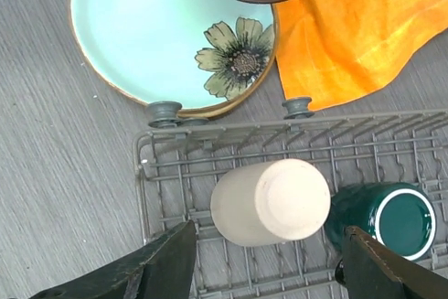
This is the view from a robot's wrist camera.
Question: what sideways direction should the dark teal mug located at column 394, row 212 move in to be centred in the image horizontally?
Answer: left

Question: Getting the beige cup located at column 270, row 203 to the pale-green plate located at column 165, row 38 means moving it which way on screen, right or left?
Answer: left

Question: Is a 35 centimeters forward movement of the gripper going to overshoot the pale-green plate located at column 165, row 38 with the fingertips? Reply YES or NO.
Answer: YES

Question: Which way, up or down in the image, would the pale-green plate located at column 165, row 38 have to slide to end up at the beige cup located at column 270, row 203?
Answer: down

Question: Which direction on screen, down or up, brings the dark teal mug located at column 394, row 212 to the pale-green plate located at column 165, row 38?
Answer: up

